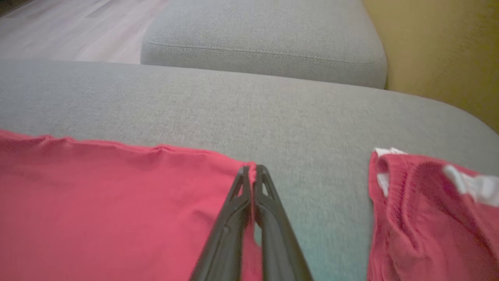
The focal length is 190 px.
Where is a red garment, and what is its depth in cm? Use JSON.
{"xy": [111, 204], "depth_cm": 14.2}
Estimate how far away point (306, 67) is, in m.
0.38
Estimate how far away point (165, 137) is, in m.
0.19
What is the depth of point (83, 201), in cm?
14.3
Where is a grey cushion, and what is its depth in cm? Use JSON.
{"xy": [309, 39], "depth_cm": 37.4}
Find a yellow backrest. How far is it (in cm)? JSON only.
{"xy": [439, 33], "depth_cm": 30.0}
